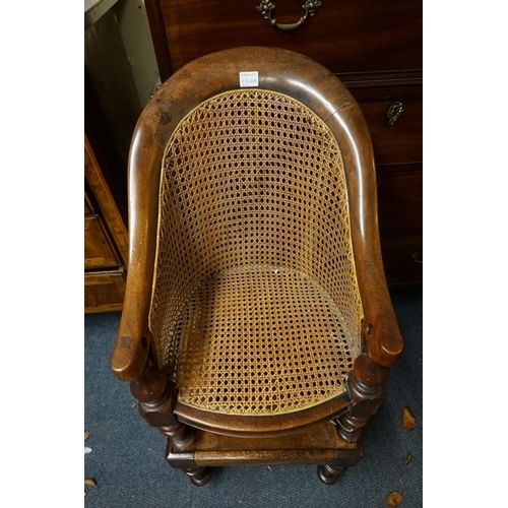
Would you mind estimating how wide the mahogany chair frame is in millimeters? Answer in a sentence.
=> It's about 370 mm across.
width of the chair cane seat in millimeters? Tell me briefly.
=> roughly 271 mm
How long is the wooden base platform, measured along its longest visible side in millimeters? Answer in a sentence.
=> It measures roughly 320 mm.
